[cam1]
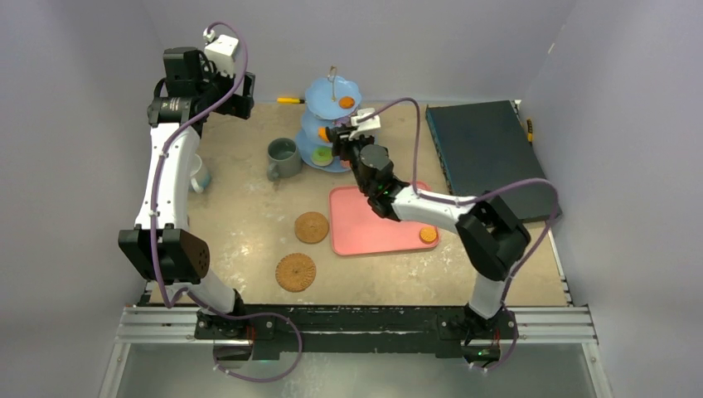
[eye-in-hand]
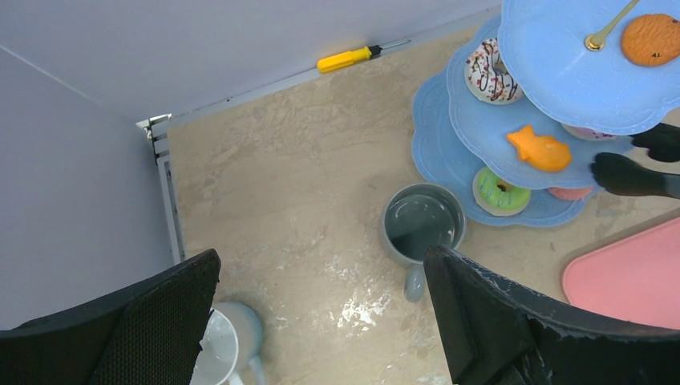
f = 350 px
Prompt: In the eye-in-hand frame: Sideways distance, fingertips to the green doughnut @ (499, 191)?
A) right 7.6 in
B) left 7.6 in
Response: A

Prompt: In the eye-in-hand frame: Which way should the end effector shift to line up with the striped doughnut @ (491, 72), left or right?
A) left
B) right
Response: B

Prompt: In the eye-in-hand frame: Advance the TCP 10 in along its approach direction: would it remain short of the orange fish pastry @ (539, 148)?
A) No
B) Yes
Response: A

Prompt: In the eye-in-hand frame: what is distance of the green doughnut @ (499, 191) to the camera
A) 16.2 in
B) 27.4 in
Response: A

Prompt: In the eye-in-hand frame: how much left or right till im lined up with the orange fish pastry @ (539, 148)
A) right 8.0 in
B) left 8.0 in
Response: A

